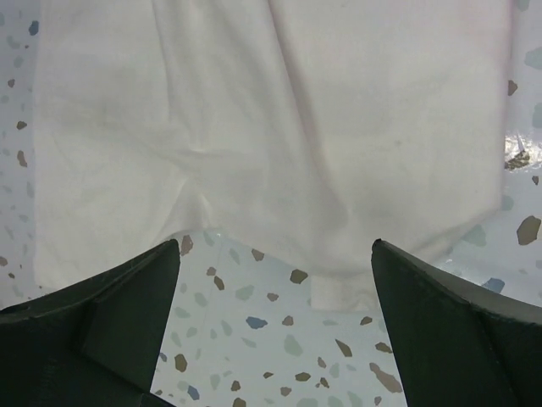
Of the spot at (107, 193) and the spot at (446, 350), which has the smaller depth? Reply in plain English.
The spot at (446, 350).
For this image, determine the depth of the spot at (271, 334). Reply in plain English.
Maybe 29.0 cm.
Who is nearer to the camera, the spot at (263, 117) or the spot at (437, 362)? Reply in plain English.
The spot at (437, 362), it seems.
